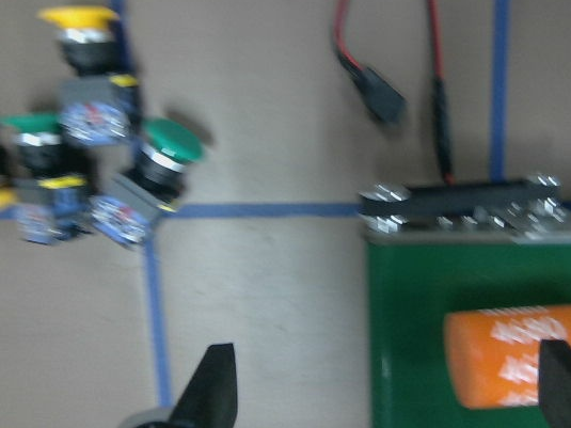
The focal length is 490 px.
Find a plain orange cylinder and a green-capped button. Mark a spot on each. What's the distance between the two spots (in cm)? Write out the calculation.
Plain orange cylinder: pixel (492, 344), depth ~ 28.3 cm
Green-capped button: pixel (172, 140), depth ~ 31.7 cm
Offset in the image plane ~ 22.8 cm
Depth offset = 31.7 - 28.3 = 3.4 cm
Straight-line distance = sqrt(offset in the image plane**2 + depth offset**2) = sqrt(22.8**2 + 3.4**2) = 23.1 cm
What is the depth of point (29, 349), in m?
0.36
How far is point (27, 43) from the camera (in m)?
0.33
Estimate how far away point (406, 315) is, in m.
0.34
